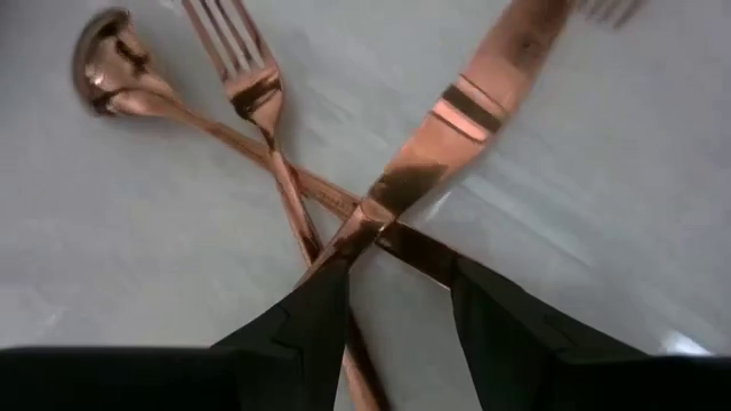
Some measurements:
How far is the spot at (224, 188) from me, looking through this camera? (in cm) No need to be exact.

From the lens, the spot at (224, 188) is about 14 centimetres away.

How far is the spot at (605, 43) from me, looking through this camera? (in cm) No need to be exact.

From the lens, the spot at (605, 43) is about 12 centimetres away.

How far is the spot at (538, 233) from me, looking through this camera? (in cm) No need to be exact.

From the lens, the spot at (538, 233) is about 12 centimetres away.

